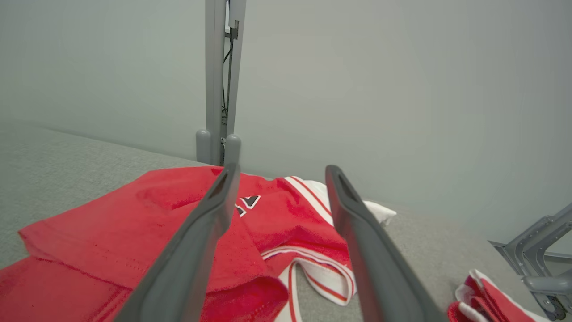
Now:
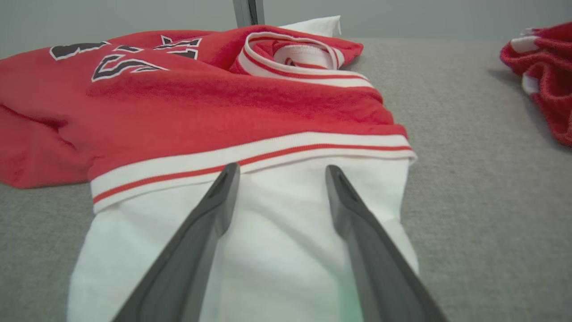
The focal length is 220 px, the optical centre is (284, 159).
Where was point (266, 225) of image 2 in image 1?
out of view
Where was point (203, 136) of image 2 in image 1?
out of view
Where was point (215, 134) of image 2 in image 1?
out of view
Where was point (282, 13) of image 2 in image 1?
[261, 115]
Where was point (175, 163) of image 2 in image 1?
out of view
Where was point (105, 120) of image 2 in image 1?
out of view
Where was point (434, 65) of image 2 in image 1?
hidden
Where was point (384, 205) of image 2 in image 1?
out of view
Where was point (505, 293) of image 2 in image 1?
out of view
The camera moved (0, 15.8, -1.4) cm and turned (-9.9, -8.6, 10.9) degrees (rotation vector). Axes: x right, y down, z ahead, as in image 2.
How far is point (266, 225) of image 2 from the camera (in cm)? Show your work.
Same point in image 1: out of view, so can't triangulate
Estimated depth: about 10.0 cm
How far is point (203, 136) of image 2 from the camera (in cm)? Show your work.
Same point in image 1: out of view, so can't triangulate
Estimated depth: about 12.8 cm
